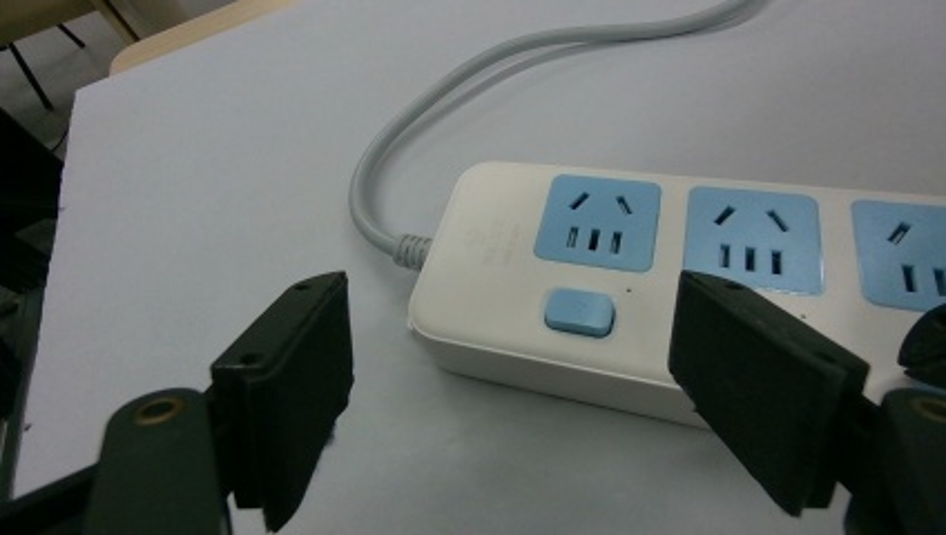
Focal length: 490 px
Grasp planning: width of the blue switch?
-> 17 mm
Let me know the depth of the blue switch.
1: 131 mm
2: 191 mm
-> 1: 131 mm
